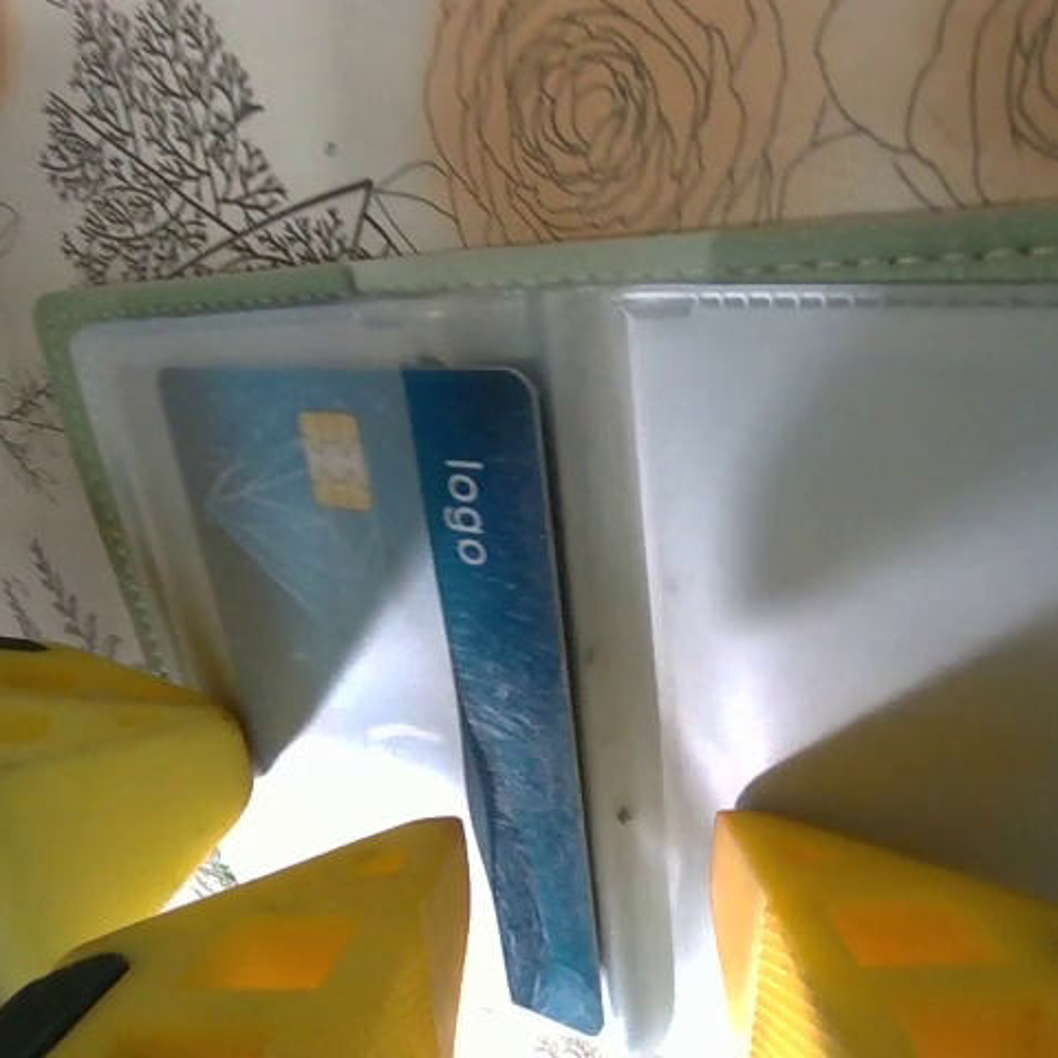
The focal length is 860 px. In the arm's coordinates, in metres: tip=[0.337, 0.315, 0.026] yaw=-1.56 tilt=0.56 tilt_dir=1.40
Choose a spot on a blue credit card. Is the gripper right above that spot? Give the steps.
Blue credit card: pixel (322, 472)
Going straight down, the gripper lands at: (628, 813)
Offset right in the image ≈ -0.042 m
Offset up in the image ≈ 0.036 m
Image right, in the arm's axes = (cos(yaw), sin(yaw)) = (cos(-1.56), sin(-1.56)) = (0.011, -1.000)
Image up, in the arm's axes = (-sin(yaw), cos(yaw)) = (1.000, 0.011)
Move = offset right × image right + offset up × image up = -0.042 × (0.011, -1.000) + 0.036 × (1.000, 0.011) = (0.036, 0.042) m
Target = tip + move = (0.337, 0.315) + (0.036, 0.042) = (0.373, 0.357) m
Distance to move = √(0.036² + 0.042²) = 0.055 m
Lined up (within 0.02 m)? 0.055 ≥ 0.02, so no
